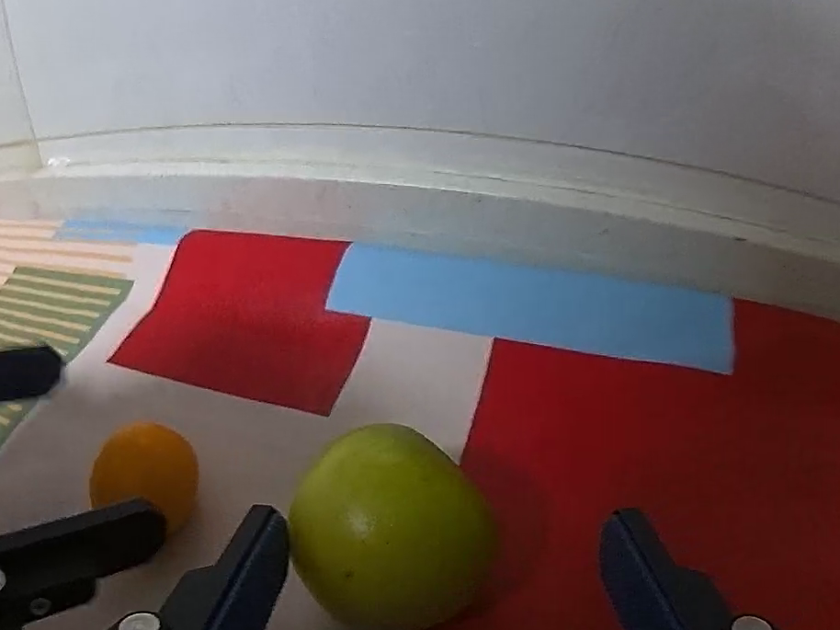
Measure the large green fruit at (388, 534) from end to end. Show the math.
Physical span ≈ 4.6 cm
Endpoints: (321, 455), (455, 613)
Span in pixels = √((455 − 321)² + (613 − 455)²) = 207 px
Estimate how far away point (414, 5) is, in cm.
18.6
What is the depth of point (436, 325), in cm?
21.2
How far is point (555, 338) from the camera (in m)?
0.204
